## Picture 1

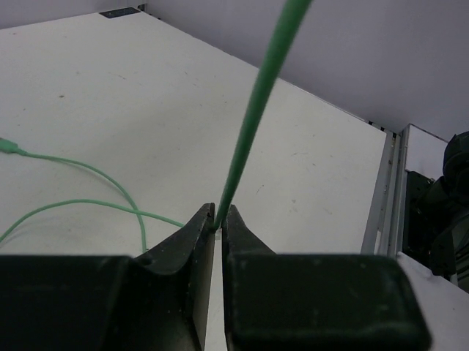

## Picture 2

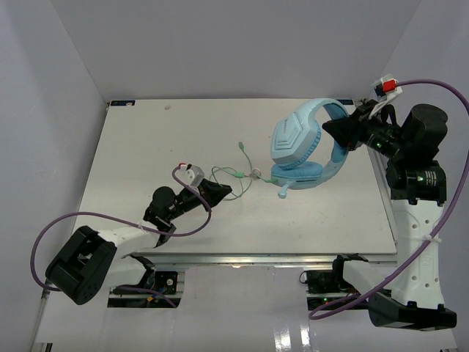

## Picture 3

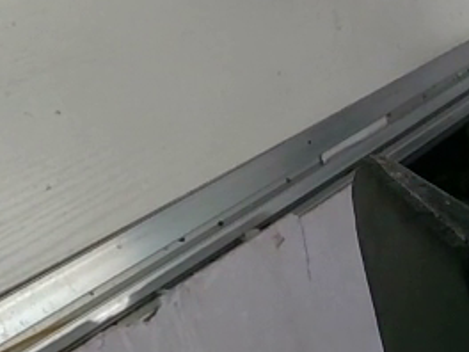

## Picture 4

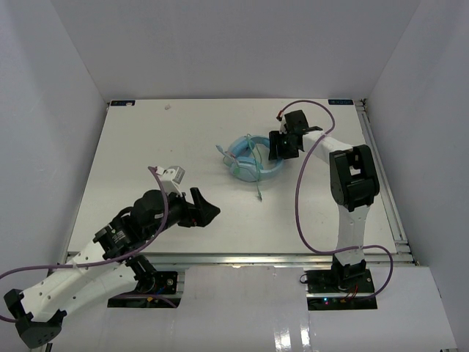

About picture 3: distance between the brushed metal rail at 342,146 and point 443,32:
15cm
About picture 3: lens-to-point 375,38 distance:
50cm
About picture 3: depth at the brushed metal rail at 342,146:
48cm
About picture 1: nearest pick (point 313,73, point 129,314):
point 129,314
